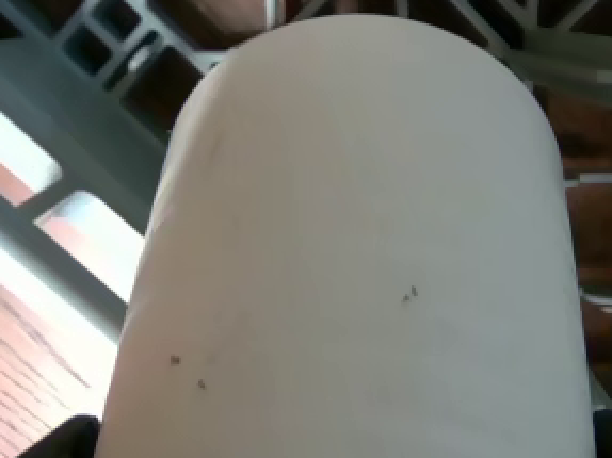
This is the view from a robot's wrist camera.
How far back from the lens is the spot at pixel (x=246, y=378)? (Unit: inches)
2.9
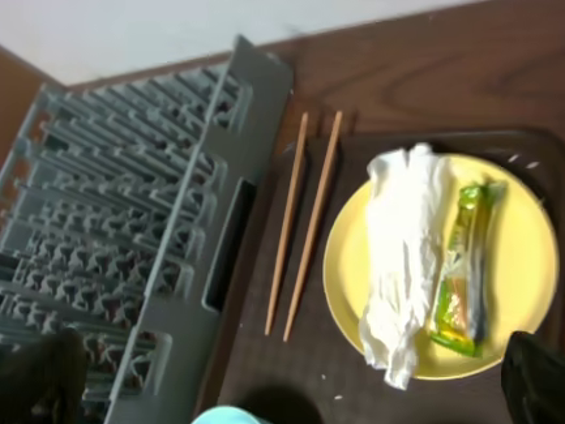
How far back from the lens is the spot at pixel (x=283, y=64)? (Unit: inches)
20.6
